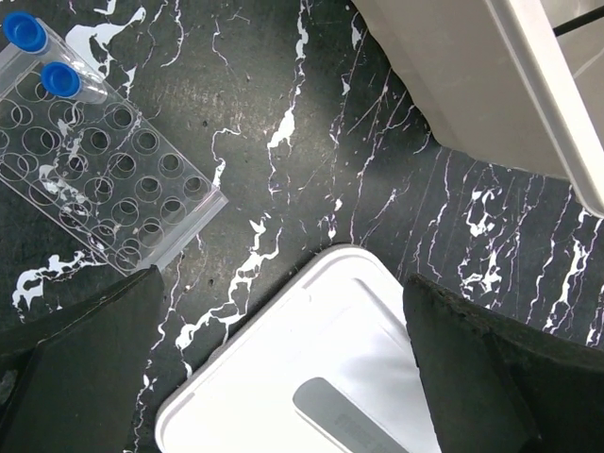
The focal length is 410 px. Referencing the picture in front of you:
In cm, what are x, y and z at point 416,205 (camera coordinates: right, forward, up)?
(9.1, 32.8, 1.7)

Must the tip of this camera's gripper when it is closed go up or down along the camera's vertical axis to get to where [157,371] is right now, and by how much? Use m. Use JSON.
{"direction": "down", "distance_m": 0.086}

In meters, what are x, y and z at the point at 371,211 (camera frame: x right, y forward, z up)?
(0.053, 0.316, 0.011)

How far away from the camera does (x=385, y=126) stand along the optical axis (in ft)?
0.994

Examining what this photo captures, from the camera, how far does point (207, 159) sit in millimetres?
267

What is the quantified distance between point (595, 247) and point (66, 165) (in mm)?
463

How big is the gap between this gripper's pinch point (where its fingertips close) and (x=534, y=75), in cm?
12.7

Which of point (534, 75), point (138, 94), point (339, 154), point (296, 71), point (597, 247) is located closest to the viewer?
point (534, 75)

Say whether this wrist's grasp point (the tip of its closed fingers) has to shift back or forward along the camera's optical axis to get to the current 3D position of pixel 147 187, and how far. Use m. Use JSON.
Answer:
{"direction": "forward", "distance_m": 0.106}

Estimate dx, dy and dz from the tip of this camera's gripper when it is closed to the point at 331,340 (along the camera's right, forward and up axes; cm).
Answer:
(3.2, 17.4, -7.1)

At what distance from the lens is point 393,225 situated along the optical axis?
32.5 cm

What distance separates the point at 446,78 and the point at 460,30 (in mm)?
46

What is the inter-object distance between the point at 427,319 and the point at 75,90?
6.33 inches

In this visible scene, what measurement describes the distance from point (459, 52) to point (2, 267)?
28.7cm

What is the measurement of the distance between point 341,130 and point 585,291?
12.37 inches

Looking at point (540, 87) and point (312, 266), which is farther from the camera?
point (312, 266)

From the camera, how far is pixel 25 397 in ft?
0.234

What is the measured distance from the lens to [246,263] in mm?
293

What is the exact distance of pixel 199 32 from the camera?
248mm

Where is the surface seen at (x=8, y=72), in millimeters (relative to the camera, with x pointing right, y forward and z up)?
(-159, 213, 84)

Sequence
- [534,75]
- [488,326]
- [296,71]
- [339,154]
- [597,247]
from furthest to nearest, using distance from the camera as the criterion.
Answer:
1. [597,247]
2. [339,154]
3. [296,71]
4. [534,75]
5. [488,326]

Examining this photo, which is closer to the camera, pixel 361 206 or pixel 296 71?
pixel 296 71

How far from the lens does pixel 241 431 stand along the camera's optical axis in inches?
12.23

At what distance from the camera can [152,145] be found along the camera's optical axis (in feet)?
0.828

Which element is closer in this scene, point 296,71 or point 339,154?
point 296,71

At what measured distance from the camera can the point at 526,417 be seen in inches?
2.96

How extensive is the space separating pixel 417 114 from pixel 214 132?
15.2 centimetres
